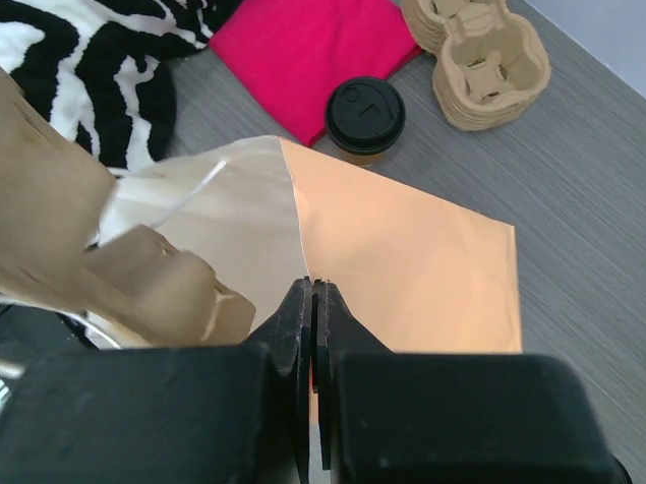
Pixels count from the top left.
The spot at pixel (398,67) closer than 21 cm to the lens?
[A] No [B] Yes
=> A
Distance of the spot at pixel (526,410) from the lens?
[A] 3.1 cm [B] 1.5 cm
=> A
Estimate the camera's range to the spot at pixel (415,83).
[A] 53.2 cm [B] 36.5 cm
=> A
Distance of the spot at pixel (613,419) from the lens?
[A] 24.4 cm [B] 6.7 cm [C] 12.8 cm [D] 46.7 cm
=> D
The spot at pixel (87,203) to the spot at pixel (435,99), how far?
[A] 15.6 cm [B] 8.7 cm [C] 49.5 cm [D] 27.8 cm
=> C
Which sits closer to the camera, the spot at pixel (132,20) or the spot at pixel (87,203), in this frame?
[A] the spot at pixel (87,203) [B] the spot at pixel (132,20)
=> A
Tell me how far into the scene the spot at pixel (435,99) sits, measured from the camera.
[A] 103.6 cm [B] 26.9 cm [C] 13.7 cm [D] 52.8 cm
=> D
